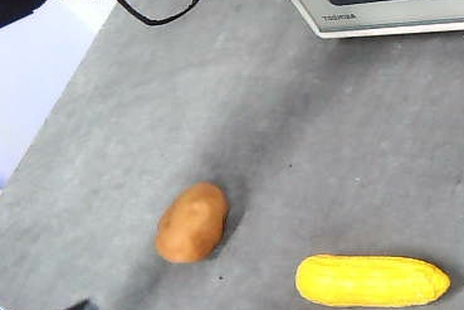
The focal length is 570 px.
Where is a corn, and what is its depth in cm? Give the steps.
Position in the image: (326, 280)
Edge pixels: (296, 279), (449, 282)
Apparent span = √((449 - 296)² + (282 - 279)²) = 153 px
Real span ≈ 12.9 cm
Distance = focal length · real span / apparent span = 570 · 12.9 / 153 = 48.1 cm
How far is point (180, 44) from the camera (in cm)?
83.9
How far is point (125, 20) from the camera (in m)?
0.967
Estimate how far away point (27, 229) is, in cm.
81.9
